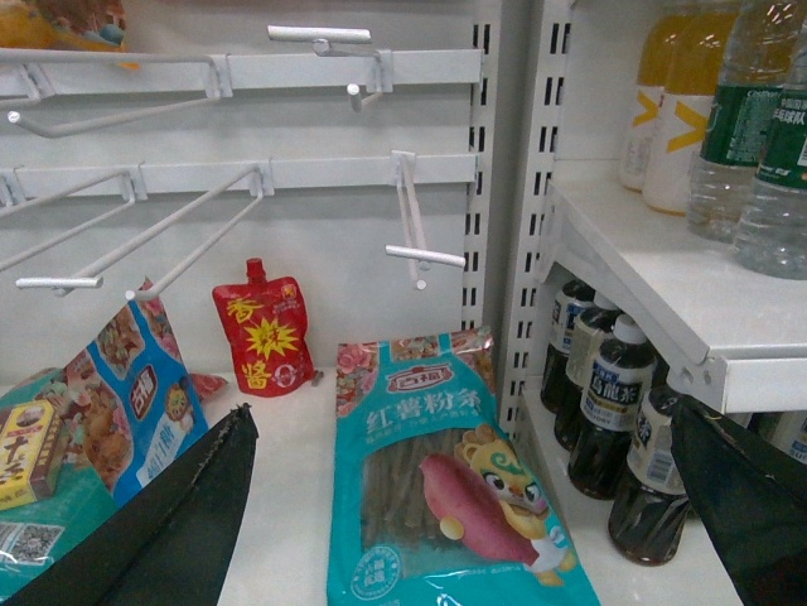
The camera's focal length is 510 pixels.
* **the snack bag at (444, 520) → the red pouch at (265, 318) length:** 31 centimeters
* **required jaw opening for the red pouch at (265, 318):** 9 centimeters
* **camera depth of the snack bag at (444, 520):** 41 centimeters
